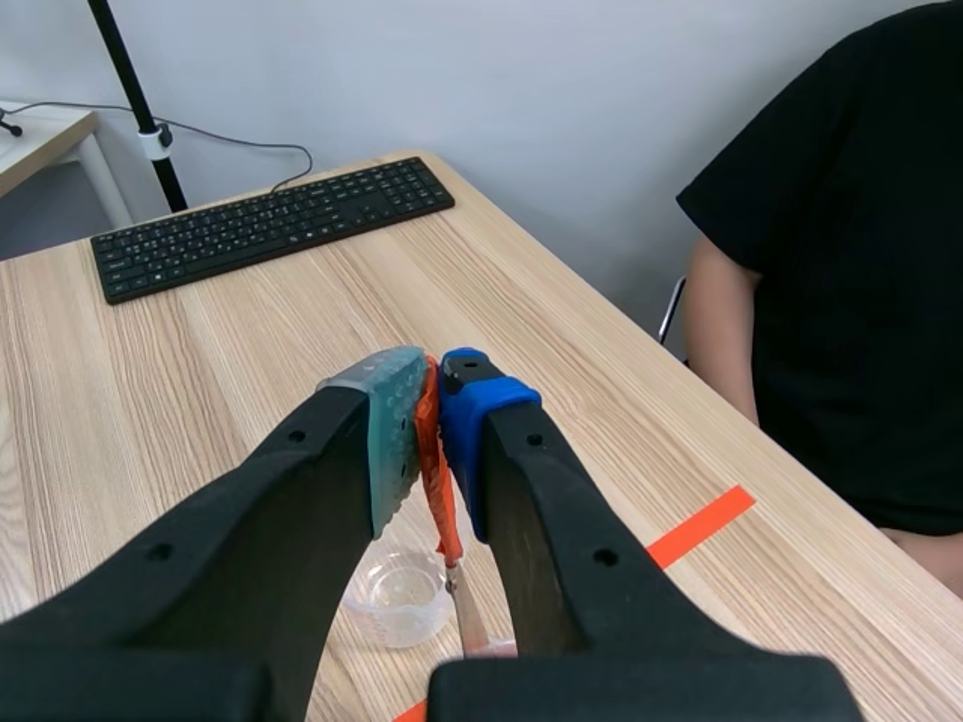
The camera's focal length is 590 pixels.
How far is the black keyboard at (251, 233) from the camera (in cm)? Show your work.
Real size ≈ 41.8 cm
Endpoints: (98, 271), (441, 186)
Apparent size = √((441 − 98)² + (271 − 186)²) = 353 px
Distance from the camera = focal length × real size ÷ apparent size = 590 × 41.8 ÷ 353 = 69.9 cm
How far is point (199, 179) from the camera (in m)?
0.977
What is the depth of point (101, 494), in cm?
47.6
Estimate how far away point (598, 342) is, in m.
0.617
